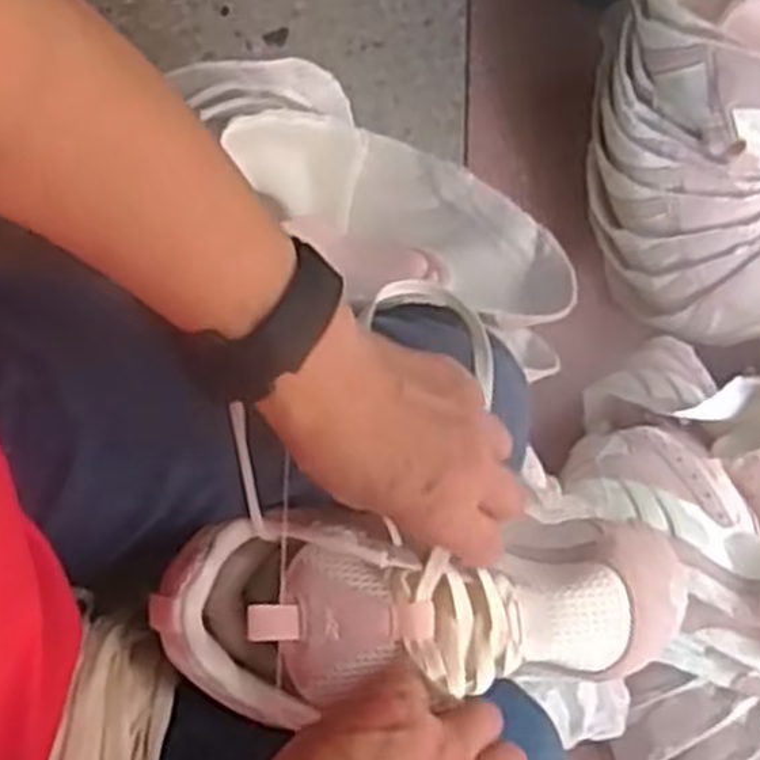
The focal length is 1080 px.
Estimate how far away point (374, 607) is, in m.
0.47
